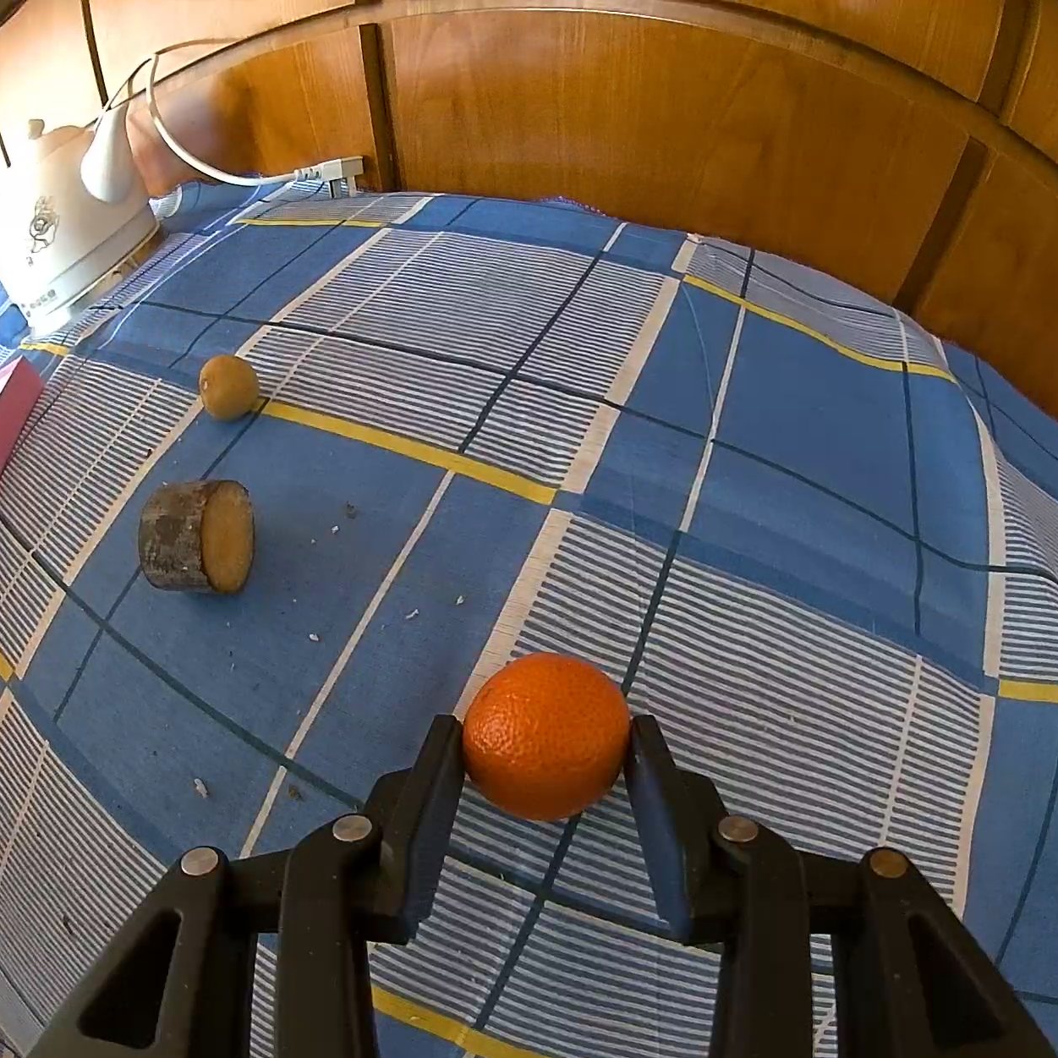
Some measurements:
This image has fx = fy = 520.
Does sliding the orange at 546,726 across to the cloth at 880,600 bring it closer to the camera or take it farther from the camera? farther
From the camera's view, compared with the cloth at 880,600, is the orange at 546,726 right or left? left
Is the measured width of the orange at 546,726 below 0.06m? Answer yes or no. yes
